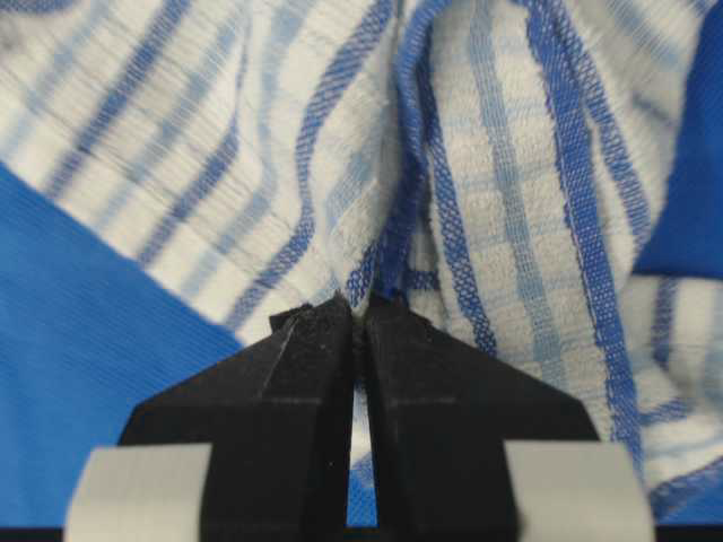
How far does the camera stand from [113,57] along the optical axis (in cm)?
17.9

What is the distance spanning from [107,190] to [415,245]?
3.07 inches

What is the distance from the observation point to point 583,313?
0.565 ft

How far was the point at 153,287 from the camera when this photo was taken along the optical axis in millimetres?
184

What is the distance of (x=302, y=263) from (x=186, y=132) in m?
0.04

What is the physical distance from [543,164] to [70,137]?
0.11 m

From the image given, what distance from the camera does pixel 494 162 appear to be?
0.547ft

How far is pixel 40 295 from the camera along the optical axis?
18.6cm

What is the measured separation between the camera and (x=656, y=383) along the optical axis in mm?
172

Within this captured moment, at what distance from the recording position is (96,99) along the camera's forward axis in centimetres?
18.0

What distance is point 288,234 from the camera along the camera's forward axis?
0.581 ft

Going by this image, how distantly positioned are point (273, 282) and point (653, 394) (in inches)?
3.72

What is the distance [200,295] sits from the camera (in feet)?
0.60

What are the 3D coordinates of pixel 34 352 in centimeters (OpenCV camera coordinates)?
(-8.2, 1.8, 18.7)

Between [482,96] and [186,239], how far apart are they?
79 mm

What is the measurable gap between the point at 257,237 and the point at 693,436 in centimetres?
11.3

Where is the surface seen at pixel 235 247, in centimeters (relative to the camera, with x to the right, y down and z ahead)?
(-3.0, -0.8, 18.1)

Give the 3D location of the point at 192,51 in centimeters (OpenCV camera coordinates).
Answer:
(-4.0, -5.6, 17.9)
